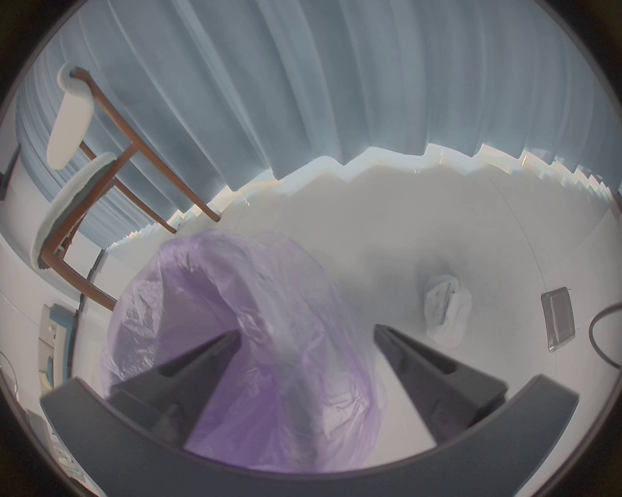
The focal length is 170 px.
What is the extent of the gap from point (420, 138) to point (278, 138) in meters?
0.401

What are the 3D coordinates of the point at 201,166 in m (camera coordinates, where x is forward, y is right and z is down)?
(0.550, -0.424, -0.319)

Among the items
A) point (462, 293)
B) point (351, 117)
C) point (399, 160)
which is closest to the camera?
point (462, 293)

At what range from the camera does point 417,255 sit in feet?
0.951

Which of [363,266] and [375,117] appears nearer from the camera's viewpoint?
[363,266]

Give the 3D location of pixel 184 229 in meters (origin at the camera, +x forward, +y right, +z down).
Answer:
(0.672, -0.590, -0.086)

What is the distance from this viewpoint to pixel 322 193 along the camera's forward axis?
1.544 ft

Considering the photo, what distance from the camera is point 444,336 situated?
17.4 cm

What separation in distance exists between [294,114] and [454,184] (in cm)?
48.4

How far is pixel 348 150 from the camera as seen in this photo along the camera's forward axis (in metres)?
0.441

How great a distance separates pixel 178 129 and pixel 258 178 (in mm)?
363

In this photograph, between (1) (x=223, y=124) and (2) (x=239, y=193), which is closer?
(1) (x=223, y=124)

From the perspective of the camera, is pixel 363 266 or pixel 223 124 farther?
pixel 223 124

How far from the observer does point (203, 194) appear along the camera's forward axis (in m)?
0.618

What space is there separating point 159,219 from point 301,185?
69.6 centimetres

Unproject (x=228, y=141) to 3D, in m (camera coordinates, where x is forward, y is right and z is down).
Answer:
(0.465, -0.271, -0.352)

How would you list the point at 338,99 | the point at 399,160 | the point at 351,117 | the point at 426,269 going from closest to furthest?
the point at 426,269 → the point at 338,99 → the point at 351,117 → the point at 399,160

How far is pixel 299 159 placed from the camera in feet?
1.678

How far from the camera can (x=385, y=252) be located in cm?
31.7

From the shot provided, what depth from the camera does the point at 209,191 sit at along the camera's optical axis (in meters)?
0.626

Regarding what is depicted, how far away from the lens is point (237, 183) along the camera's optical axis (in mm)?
577

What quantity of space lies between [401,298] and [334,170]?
434mm

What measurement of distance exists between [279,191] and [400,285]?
45.8 centimetres
